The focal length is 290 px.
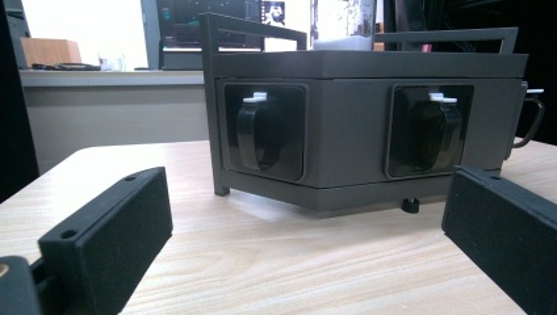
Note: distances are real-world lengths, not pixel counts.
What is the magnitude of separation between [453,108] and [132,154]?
0.262 meters

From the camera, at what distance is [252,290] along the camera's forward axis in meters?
0.105

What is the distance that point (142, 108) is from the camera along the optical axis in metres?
1.465

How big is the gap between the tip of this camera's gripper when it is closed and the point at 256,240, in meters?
0.046

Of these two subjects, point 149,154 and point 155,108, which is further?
point 155,108

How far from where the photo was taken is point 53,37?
348.0 centimetres

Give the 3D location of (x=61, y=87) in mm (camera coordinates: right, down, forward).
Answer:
(-1028, -334, 1342)

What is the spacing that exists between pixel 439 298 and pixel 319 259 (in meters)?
0.046

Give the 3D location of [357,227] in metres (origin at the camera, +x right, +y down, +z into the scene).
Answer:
(0.042, 0.037, 0.150)

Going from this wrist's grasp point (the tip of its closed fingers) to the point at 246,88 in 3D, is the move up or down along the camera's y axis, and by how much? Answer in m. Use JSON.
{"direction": "up", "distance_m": 0.043}

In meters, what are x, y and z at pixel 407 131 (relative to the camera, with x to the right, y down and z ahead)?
(0.070, -0.014, 0.151)

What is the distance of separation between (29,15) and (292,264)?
4740mm

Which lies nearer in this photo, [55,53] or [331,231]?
[331,231]

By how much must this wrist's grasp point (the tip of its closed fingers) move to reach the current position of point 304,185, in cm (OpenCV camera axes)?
(0.3, 0.8, 3.6)

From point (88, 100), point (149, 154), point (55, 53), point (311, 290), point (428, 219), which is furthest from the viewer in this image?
point (55, 53)

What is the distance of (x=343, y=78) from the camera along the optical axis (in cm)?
13.4

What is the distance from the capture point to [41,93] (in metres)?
1.330

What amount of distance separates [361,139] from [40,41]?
14.152ft

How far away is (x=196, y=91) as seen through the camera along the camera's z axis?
4.960ft

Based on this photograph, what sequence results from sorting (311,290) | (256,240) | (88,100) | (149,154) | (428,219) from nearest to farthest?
(311,290)
(256,240)
(428,219)
(149,154)
(88,100)

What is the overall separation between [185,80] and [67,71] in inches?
20.88

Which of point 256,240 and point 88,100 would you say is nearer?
point 256,240

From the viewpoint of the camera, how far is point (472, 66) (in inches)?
6.19

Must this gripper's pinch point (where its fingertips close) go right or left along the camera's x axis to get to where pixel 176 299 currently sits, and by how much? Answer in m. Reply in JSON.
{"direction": "left", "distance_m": 0.046}

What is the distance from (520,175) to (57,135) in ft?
5.696

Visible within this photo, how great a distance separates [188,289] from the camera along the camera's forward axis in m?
0.105

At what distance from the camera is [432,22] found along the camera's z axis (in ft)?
4.483
